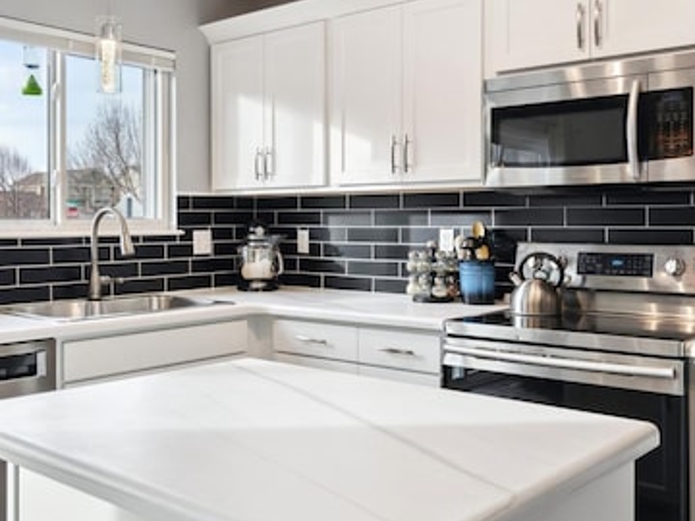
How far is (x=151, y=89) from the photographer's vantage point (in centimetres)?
358

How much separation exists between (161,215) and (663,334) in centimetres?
221

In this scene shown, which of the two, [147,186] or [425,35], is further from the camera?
[147,186]

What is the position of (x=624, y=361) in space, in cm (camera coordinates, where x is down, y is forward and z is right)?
(29, 235, 78)

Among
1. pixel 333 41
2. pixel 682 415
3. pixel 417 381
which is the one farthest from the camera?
pixel 333 41

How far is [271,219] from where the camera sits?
13.3 ft

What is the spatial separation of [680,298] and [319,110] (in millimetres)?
1558

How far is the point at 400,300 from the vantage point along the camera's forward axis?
3.32 metres

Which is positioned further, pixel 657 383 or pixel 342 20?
pixel 342 20

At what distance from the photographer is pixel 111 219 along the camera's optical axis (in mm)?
3350

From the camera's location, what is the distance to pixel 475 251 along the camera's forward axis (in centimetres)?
319

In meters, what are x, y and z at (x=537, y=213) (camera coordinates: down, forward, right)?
(-0.19, 3.18, 0.74)

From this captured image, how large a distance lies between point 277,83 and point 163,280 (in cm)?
103

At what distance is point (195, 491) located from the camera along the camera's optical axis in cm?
95

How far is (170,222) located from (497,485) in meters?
2.87

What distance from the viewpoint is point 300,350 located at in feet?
10.2

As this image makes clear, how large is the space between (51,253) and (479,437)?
2379 millimetres

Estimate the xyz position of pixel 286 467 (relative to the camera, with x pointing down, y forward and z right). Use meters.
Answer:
(0.27, 1.05, -0.08)

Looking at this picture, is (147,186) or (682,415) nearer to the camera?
(682,415)

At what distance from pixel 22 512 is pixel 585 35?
2.24 metres

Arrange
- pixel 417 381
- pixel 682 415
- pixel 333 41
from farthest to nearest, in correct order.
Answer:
pixel 333 41 → pixel 417 381 → pixel 682 415

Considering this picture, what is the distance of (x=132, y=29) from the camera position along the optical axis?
3.38 m

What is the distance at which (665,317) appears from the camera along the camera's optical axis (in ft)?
9.32
